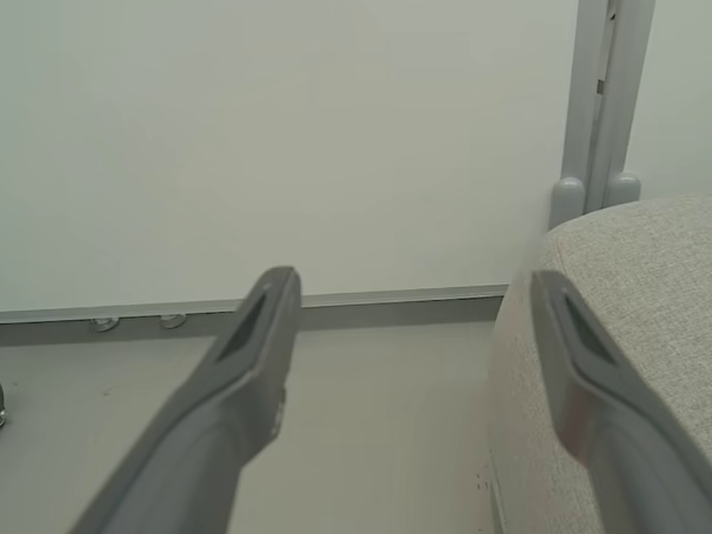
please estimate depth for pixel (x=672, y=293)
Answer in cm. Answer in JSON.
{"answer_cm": 32.9}
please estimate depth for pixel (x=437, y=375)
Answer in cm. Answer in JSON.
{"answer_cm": 73.9}
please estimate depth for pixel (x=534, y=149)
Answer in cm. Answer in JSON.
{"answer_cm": 68.7}
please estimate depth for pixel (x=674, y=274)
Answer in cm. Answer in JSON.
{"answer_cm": 34.3}
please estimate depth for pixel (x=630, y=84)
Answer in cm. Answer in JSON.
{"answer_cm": 63.4}
